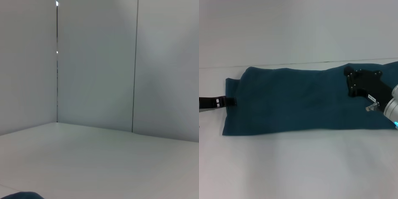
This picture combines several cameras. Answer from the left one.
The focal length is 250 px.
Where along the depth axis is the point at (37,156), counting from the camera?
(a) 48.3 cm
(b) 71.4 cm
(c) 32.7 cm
b
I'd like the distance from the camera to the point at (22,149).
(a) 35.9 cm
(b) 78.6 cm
b
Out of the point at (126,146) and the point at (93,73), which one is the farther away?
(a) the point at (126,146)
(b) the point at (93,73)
b
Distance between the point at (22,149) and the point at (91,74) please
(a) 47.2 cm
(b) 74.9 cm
a
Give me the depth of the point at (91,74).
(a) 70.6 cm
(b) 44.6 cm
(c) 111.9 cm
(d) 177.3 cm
c
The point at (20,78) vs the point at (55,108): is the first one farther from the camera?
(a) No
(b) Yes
a
